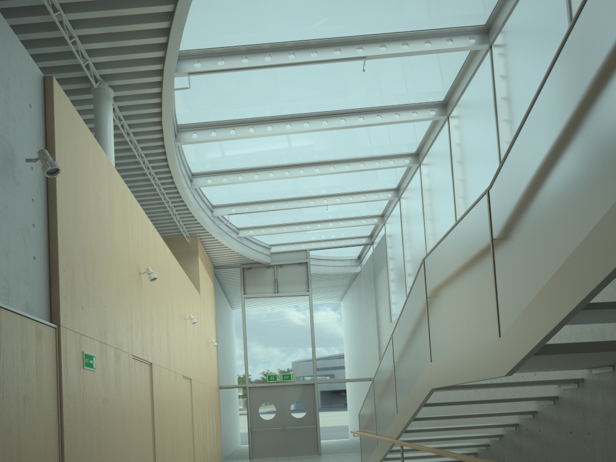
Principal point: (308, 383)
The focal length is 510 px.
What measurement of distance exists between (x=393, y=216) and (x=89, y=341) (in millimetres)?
9654

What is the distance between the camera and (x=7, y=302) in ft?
11.2

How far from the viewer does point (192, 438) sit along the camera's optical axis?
993cm

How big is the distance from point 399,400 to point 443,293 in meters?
2.07

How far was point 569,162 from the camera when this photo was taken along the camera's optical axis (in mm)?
2455

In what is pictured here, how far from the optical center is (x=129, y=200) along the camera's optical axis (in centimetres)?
624

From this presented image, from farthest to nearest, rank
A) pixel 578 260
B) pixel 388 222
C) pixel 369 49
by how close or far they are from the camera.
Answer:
pixel 388 222, pixel 369 49, pixel 578 260

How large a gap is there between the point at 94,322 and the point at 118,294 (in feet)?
2.95

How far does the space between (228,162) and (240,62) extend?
3080mm

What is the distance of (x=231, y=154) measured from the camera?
924 centimetres

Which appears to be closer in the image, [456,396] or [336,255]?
[456,396]

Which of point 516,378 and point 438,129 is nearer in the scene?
point 516,378

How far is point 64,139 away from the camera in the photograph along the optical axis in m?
4.34

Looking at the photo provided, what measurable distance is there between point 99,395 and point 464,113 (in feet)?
22.0

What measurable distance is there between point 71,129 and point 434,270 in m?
3.45

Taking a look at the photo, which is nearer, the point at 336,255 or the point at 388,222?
the point at 388,222

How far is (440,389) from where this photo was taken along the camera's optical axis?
4949mm

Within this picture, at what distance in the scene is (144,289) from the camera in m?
6.77

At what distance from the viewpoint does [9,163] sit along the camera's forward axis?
354cm

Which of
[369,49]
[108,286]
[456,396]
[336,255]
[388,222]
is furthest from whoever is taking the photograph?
[336,255]

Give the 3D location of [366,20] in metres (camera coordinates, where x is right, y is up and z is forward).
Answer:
(0.71, 4.47, 6.28)

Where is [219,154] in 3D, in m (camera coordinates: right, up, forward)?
(-1.59, 4.13, 9.21)

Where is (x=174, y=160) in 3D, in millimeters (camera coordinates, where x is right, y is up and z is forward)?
(-2109, 3540, 8089)
